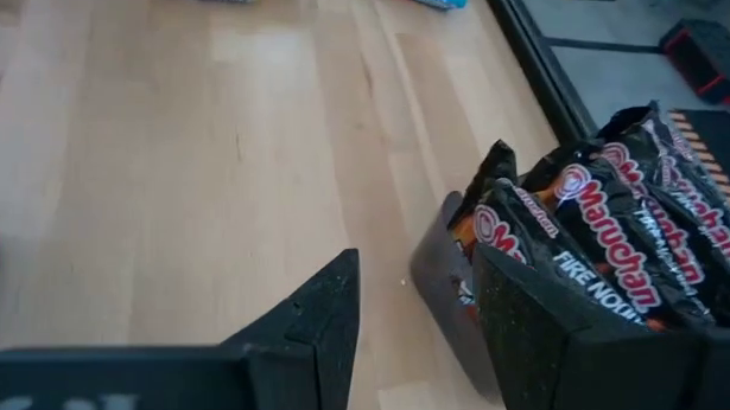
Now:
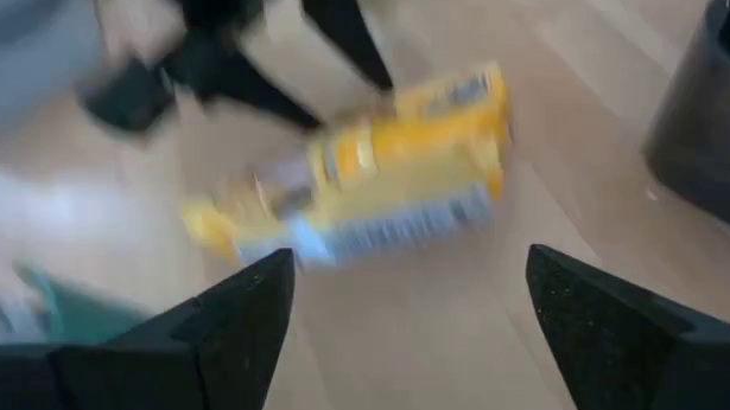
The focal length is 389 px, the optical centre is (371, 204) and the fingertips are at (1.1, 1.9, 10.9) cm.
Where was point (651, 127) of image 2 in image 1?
[419, 244]
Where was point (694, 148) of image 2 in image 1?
[428, 264]
